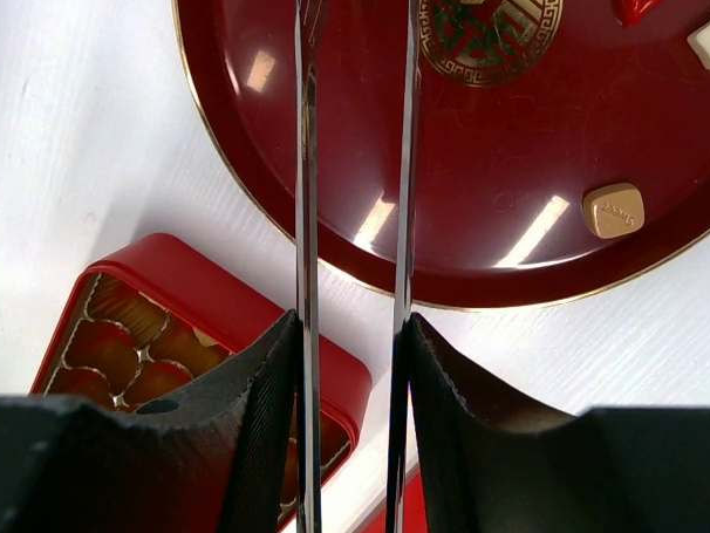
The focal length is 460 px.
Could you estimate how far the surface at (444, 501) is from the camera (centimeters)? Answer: Its depth is about 8 cm.
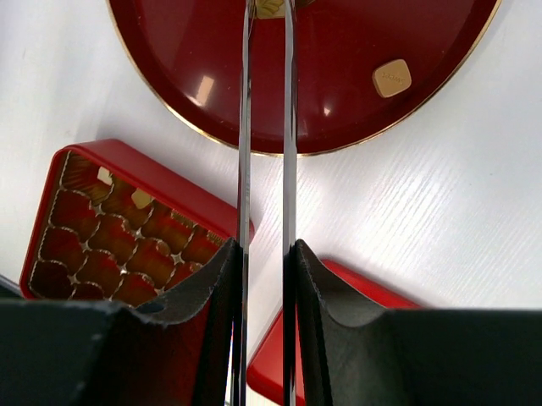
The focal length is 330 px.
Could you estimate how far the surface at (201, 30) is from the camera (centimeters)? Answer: Its depth is about 28 cm.
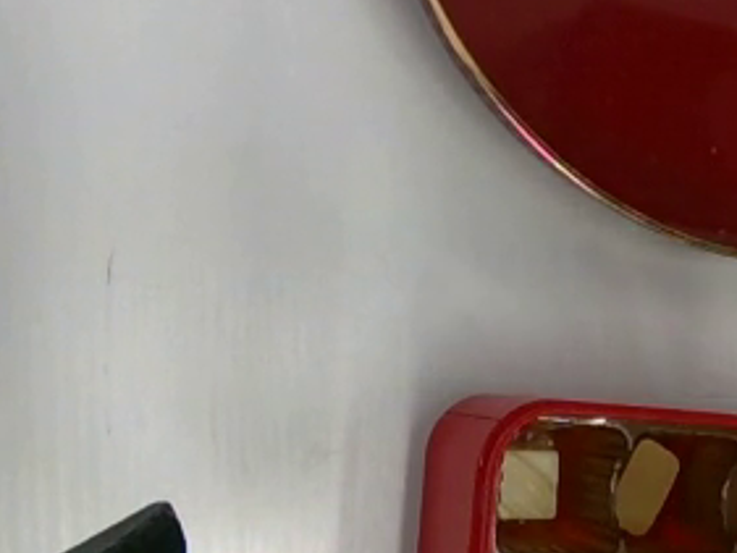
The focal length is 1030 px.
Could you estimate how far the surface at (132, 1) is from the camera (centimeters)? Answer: Its depth is about 33 cm.
